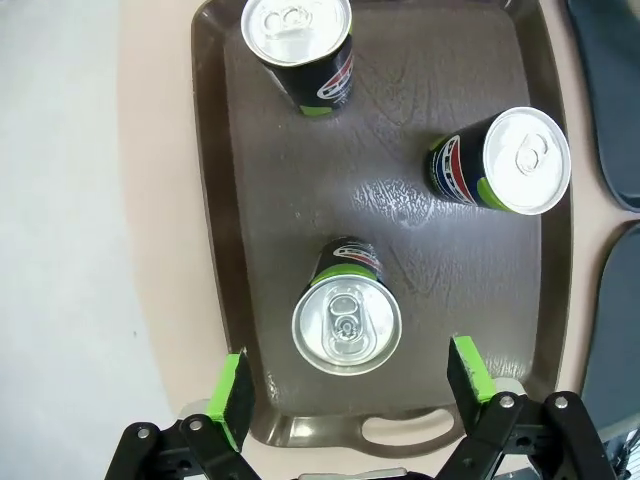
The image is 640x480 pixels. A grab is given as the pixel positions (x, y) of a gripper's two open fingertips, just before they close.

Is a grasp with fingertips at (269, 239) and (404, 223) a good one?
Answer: No

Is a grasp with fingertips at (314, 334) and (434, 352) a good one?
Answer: No

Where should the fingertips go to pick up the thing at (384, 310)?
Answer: [[280, 303], [414, 306]]

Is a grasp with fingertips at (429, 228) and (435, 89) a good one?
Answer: No

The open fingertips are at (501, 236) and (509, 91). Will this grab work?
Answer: Yes

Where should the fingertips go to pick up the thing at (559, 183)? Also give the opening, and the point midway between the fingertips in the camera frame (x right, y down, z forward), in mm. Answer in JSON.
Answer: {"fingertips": [[494, 96], [509, 229]], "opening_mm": 74, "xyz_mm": [100, -45, 177]}

